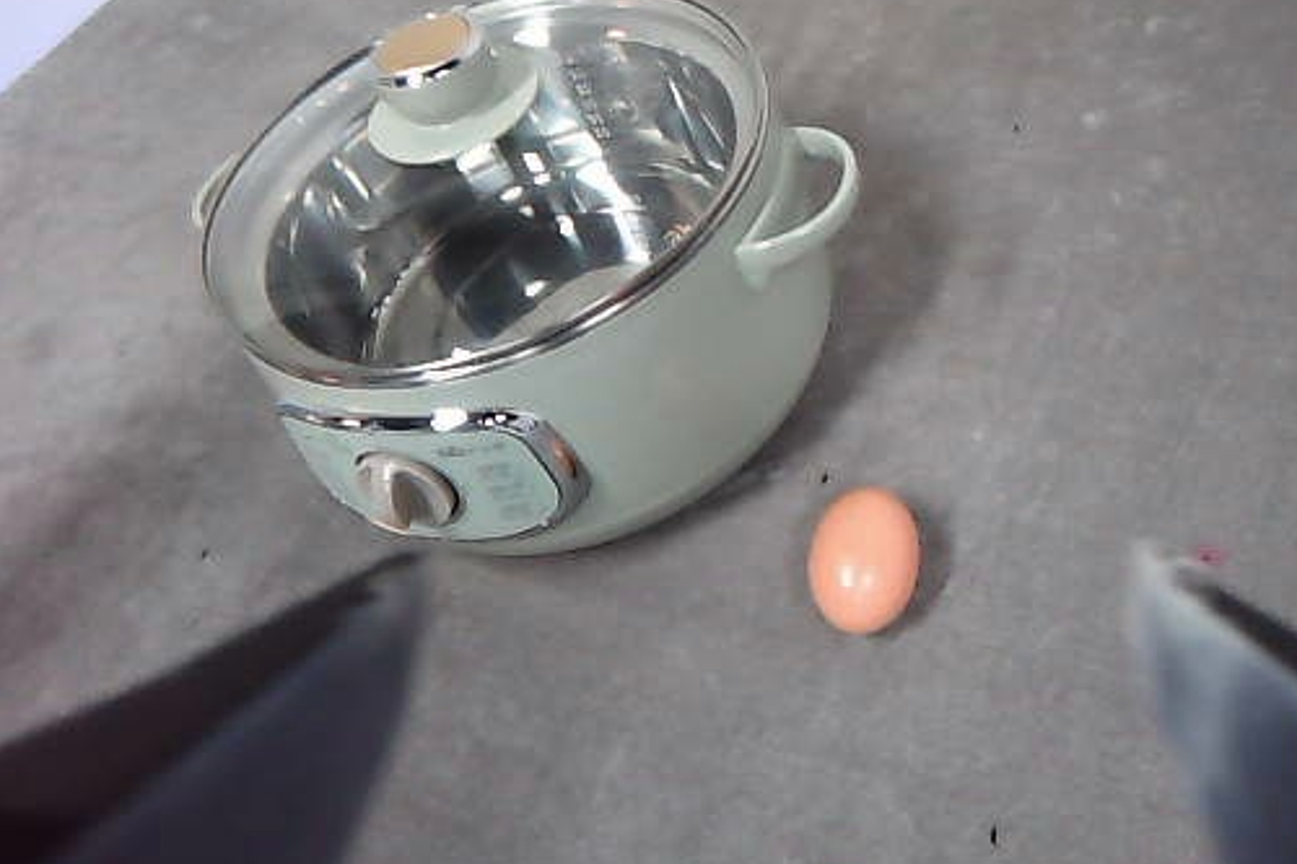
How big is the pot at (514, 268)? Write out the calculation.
Actual span ≈ 21.7 cm
Opposite edges: (289, 433), (773, 111)
Span in the image = √((773 - 289)² + (433 - 111)²) = 581 px
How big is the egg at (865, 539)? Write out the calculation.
Actual span ≈ 5.4 cm
Opposite edges: (865, 489), (865, 631)
Span in the image = 631 - 489 = 142 px
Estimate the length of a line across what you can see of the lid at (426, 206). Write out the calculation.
Actual span ≈ 23.1 cm
Opposite edges: (219, 300), (754, 60)
Span in the image = √((754 - 219)² + (300 - 60)²) = 586 px
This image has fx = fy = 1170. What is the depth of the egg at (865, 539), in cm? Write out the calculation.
Distance = focal length × actual span / span in the image = 1170 × 5.4 / 142 = 44.5 cm
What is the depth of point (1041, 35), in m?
0.67
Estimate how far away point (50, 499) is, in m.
0.60
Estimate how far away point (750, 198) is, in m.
0.44
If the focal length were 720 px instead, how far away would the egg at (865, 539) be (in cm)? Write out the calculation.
Distance = focal length × actual span / span in the image = 720 × 5.4 / 142 = 27.4 cm
